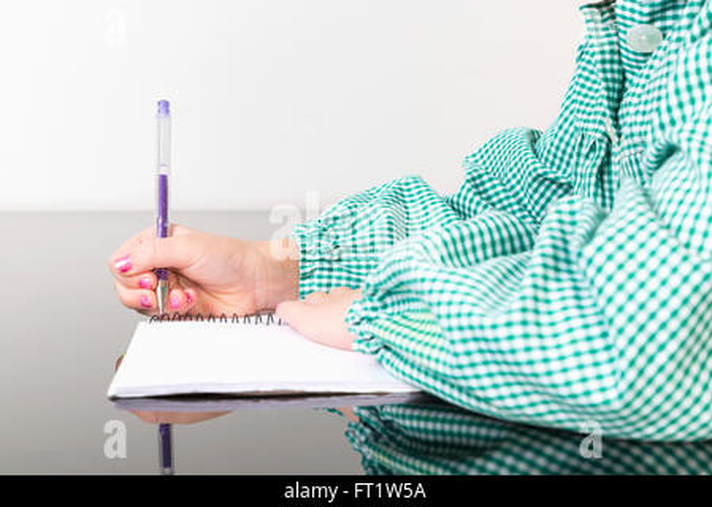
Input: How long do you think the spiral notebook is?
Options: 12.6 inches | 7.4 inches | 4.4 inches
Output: 7.4 inches
